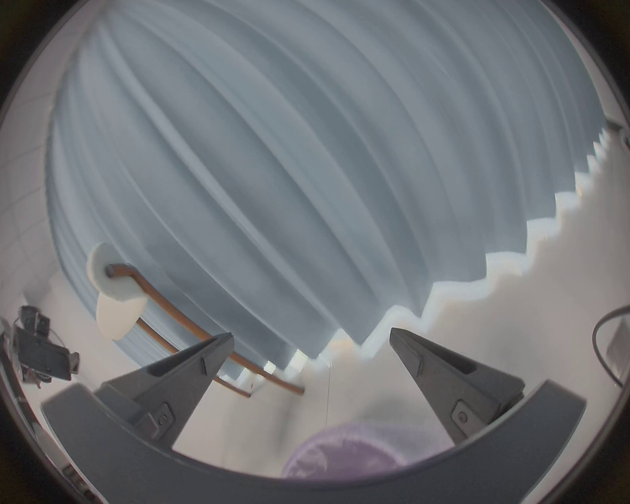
Estimate the camera's range to the surface at (276, 169). Reply in plain English.
Answer: The depth is 37.5 cm.
Estimate the camera's range to the surface at (332, 399). Reply in plain English.
Answer: The depth is 45.1 cm.
Estimate the camera's range to the surface at (425, 172). Reply in plain English.
Answer: The depth is 30.3 cm.
Estimate the camera's range to the surface at (384, 320). Reply in plain English.
Answer: The depth is 55.7 cm.
